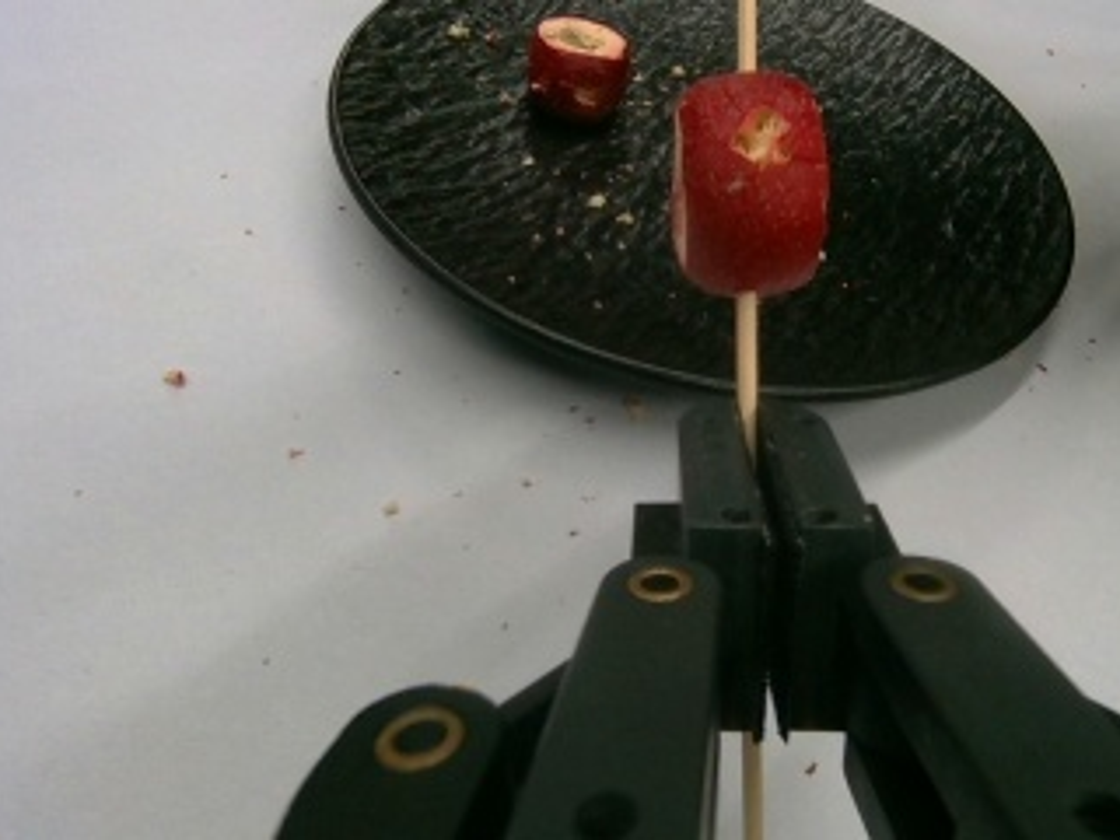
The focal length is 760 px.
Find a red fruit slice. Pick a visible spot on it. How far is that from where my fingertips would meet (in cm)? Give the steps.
Where the fingertips would meet: pixel (734, 470), depth: about 11.4 cm
Red fruit slice: pixel (747, 117), depth: about 7.9 cm
Forward = object depth - fingertip depth = 7.9 - 11.4 = -3.5 cm
Right of the fingertips: about -0.1 cm
Down from the fingertips: about -3.9 cm
Straight-line distance = sqrt(forward^2 + right^2 + down^2) = sqrt((-3.5)^2 + (-0.1)^2 + (-3.9)^2) = 5.2 cm
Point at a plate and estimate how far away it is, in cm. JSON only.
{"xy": [516, 201], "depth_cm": 19.3}
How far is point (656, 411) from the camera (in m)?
0.176
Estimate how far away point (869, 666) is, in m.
0.068
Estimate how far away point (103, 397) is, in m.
0.154
